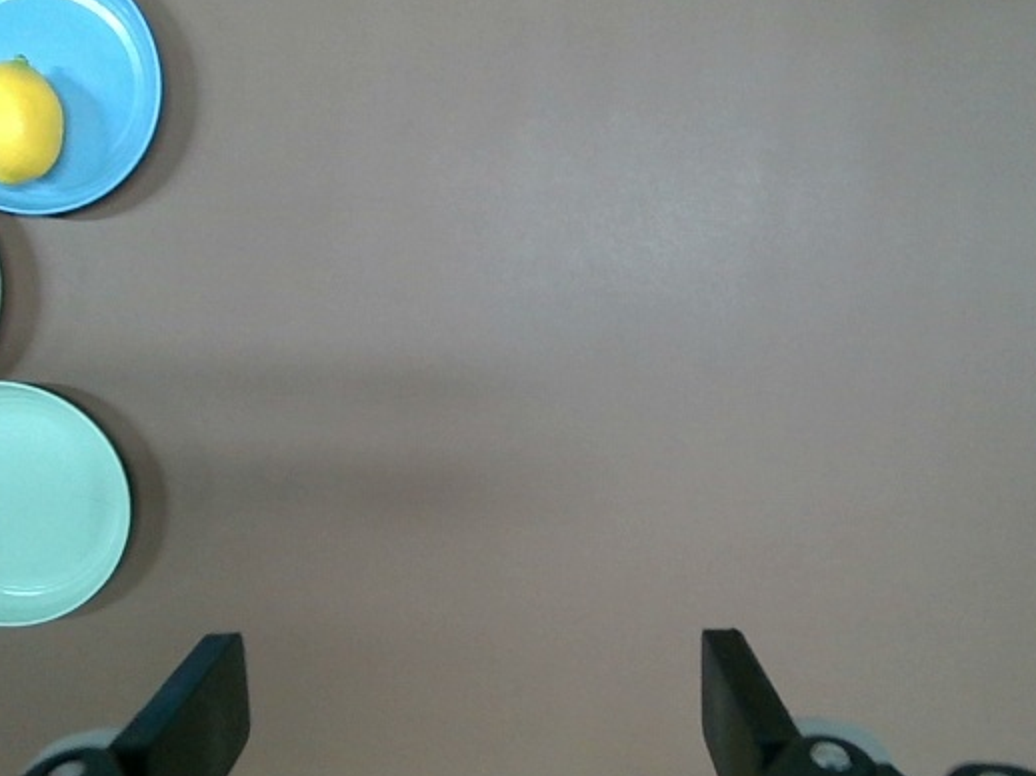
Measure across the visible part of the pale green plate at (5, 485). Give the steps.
Real size ≈ 19.7 cm
Edges: (6, 625), (7, 383)
Size in pixels = √((7 - 6)² + (625 - 383)²) = 242 px
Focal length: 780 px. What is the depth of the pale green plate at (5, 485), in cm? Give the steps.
Distance from the camera = focal length · real size / size in pixels = 780 · 19.7 / 242 = 63.5 cm
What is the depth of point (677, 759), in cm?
66.2
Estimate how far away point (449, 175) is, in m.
0.609
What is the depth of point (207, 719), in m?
0.130
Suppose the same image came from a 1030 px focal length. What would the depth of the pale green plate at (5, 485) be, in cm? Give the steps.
Distance from the camera = focal length · real size / size in pixels = 1030 · 19.7 / 242 = 83.8 cm
